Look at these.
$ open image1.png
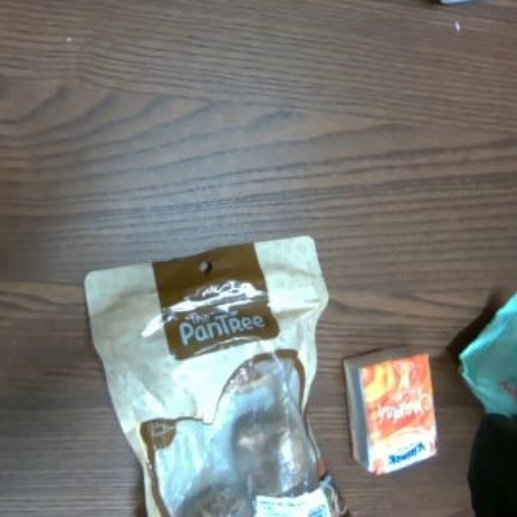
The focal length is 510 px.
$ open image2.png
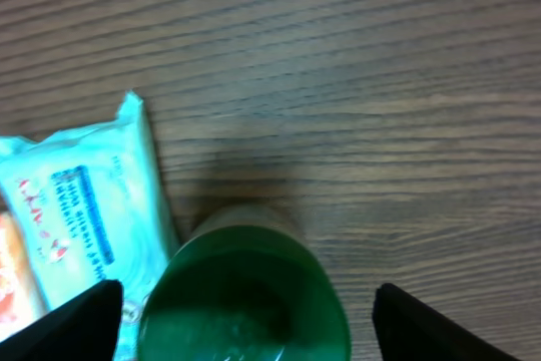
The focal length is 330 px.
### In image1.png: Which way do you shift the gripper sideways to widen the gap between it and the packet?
left

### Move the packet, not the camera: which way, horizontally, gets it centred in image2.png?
right

